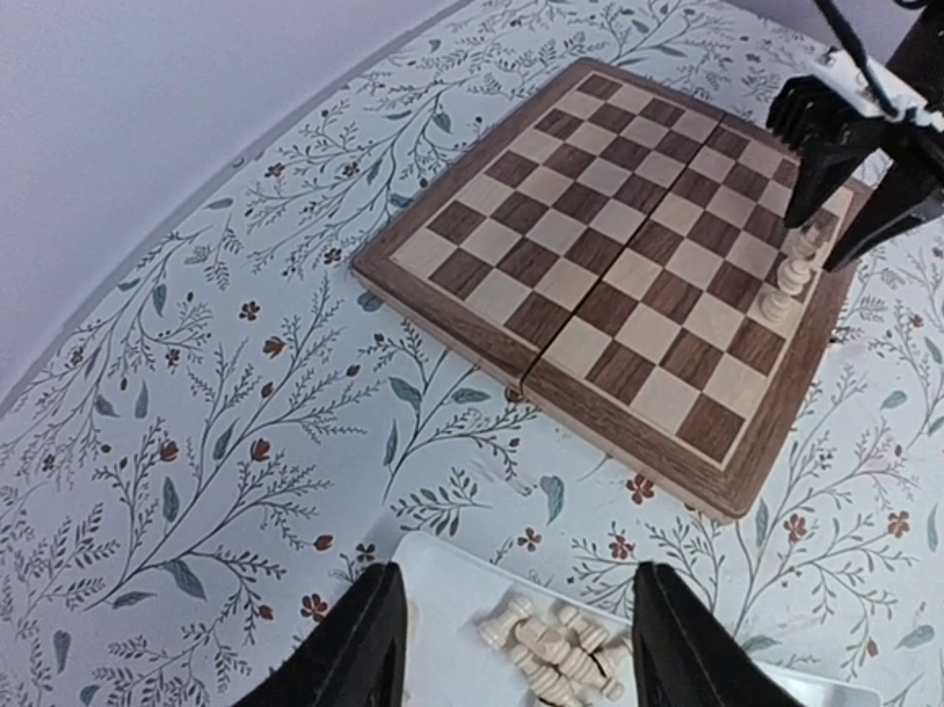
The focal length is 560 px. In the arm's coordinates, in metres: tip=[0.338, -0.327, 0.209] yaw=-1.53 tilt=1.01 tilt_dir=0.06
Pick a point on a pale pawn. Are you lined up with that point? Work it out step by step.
Pale pawn: at (495, 629)
Spot straight below the gripper: (536, 609)
Gap right in the picture ~ -0.020 m
Gap up in the picture ~ -0.011 m
Picture right, in the arm's axes = (cos(yaw), sin(yaw)) = (cos(-1.53), sin(-1.53)) = (0.041, -0.999)
Picture up, in the arm's axes = (-sin(yaw), cos(yaw)) = (0.999, 0.041)
Move = gap right * picture right + gap up * picture up = -0.020 * (0.041, -0.999) + (-0.011) * (0.999, 0.041) = (-0.012, 0.020) m
New position = tip + move = (0.338, -0.327) + (-0.012, 0.020) = (0.326, -0.307) m
Distance to move = sqrt((-0.012)**2 + 0.020**2) = 0.023 m
Lined up (within 0.02 m)? 0.023 >= 0.02, so no
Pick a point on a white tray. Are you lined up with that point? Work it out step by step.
White tray: at (454, 591)
Spot straight below the gripper: (536, 609)
Gap right in the picture ~ -0.044 m
Gap up in the picture ~ 0.010 m
Picture right, in the arm's axes = (cos(yaw), sin(yaw)) = (cos(-1.53), sin(-1.53)) = (0.041, -0.999)
Picture up, in the arm's axes = (-sin(yaw), cos(yaw)) = (0.999, 0.041)
Move = gap right * picture right + gap up * picture up = -0.044 * (0.041, -0.999) + 0.010 * (0.999, 0.041) = (0.008, 0.044) m
New position = tip + move = (0.338, -0.327) + (0.008, 0.044) = (0.346, -0.283) m
Distance to move = sqrt(0.008**2 + 0.044**2) = 0.045 m
Lined up (within 0.02 m)? 0.045 >= 0.02, so no
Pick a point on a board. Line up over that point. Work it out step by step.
Board: at (596, 253)
Spot straight below the gripper: (536, 609)
Gap right in the picture ~ 0.043 m
Gap up in the picture ~ 0.208 m
Picture right, in the arm's axes = (cos(yaw), sin(yaw)) = (cos(-1.53), sin(-1.53)) = (0.041, -0.999)
Picture up, in the arm's axes = (-sin(yaw), cos(yaw)) = (0.999, 0.041)
Move = gap right * picture right + gap up * picture up = 0.043 * (0.041, -0.999) + 0.208 * (0.999, 0.041) = (0.210, -0.034) m
New position = tip + move = (0.338, -0.327) + (0.210, -0.034) = (0.548, -0.361) m
Distance to move = sqrt(0.210**2 + (-0.034)**2) = 0.213 m
Lined up to begin with (within 0.02 m)? 0.213 >= 0.02, so no
